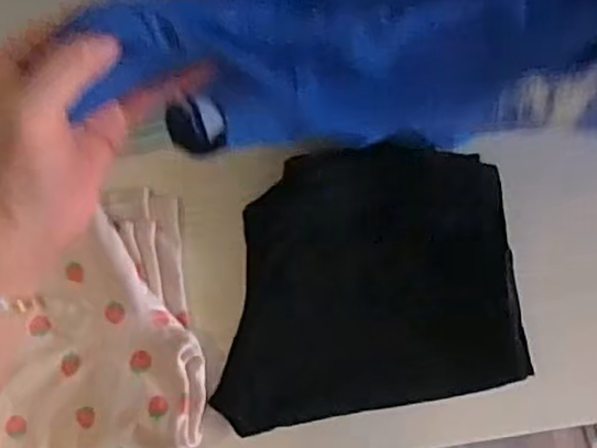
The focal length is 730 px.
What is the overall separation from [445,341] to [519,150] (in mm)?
202

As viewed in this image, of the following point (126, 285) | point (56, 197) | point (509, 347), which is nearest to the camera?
point (56, 197)

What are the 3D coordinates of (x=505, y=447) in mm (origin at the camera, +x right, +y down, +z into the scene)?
(420, 454, 1445)

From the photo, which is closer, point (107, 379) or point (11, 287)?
point (11, 287)

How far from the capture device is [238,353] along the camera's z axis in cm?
66.9

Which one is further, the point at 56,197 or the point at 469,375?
the point at 469,375

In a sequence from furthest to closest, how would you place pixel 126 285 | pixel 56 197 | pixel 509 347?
pixel 126 285 > pixel 509 347 > pixel 56 197

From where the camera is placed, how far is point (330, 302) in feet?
2.170

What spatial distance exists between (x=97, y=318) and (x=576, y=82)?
47.2 centimetres

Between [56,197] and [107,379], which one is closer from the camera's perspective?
[56,197]

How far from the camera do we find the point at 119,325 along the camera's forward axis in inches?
26.74

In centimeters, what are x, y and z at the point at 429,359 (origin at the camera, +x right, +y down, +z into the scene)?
(11.5, 11.9, 63.2)

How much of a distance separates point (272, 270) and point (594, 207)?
0.308 m

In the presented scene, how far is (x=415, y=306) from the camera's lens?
643mm

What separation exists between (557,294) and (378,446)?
0.762 feet

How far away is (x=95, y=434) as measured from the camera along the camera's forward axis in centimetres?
67.4

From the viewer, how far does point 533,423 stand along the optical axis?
0.707 m

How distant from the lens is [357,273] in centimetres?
65.9

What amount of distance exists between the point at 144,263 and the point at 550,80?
416 millimetres

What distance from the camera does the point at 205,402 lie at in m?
0.657

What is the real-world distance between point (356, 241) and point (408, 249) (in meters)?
0.048

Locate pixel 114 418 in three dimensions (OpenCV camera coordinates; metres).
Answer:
(-0.167, 0.177, 0.657)

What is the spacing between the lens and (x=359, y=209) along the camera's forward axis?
2.167 feet
